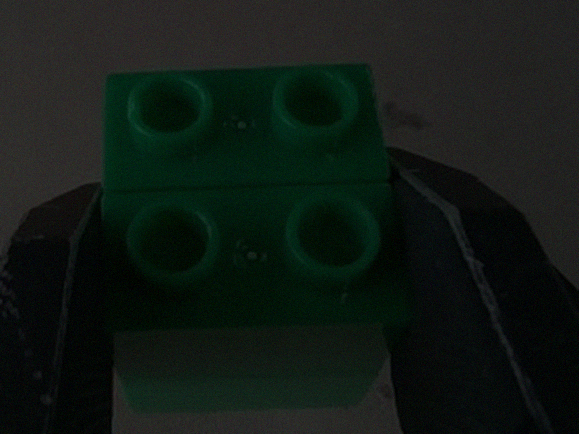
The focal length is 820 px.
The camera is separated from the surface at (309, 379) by 10.4 cm.
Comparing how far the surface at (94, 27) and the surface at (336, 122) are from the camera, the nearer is the surface at (336, 122).
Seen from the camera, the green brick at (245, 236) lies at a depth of 9.1 cm.
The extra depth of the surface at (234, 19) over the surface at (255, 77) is 6.5 cm.
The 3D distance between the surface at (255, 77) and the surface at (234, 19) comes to 6.9 cm.
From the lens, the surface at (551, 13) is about 17.0 cm away.
